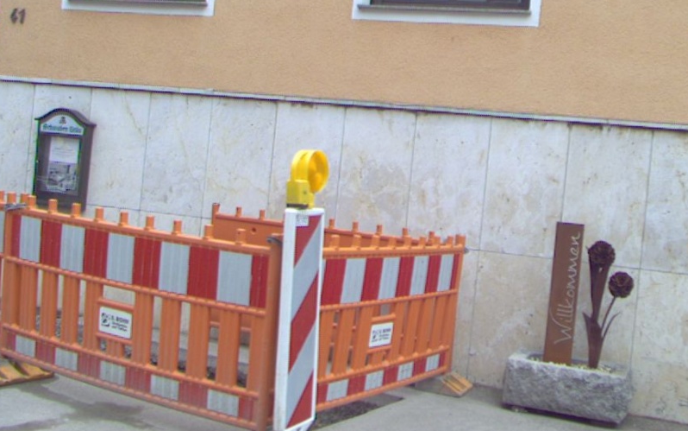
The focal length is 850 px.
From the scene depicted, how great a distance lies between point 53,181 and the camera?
789 cm

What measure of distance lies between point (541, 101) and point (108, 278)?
10.7 feet

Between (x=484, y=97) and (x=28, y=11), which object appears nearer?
(x=484, y=97)

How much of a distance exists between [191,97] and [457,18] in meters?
2.40

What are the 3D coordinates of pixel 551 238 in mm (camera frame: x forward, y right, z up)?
(6236, 1559, -171)

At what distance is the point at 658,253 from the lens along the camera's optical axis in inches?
233

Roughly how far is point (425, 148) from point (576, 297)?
163cm

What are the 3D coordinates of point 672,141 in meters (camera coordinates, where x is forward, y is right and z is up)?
(5.90, 2.37, 0.52)

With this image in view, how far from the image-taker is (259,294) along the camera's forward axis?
14.4 feet

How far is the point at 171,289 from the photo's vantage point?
4681 millimetres

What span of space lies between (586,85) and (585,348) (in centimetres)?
186

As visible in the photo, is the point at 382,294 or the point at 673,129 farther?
the point at 673,129

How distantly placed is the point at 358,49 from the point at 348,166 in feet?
2.93

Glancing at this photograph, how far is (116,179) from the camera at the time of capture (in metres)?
7.73

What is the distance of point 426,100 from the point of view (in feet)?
21.7

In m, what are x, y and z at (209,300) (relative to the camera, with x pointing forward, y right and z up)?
(4.53, -0.68, -0.42)

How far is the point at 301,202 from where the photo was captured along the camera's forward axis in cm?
692

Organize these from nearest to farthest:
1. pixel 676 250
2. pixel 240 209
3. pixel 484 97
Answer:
pixel 676 250 → pixel 484 97 → pixel 240 209

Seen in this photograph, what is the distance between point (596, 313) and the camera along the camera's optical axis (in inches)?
238

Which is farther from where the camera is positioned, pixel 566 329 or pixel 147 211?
pixel 147 211

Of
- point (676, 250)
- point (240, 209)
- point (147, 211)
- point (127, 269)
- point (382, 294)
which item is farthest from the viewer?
point (147, 211)

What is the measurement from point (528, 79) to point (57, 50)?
4256 mm

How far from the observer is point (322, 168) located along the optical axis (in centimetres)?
697
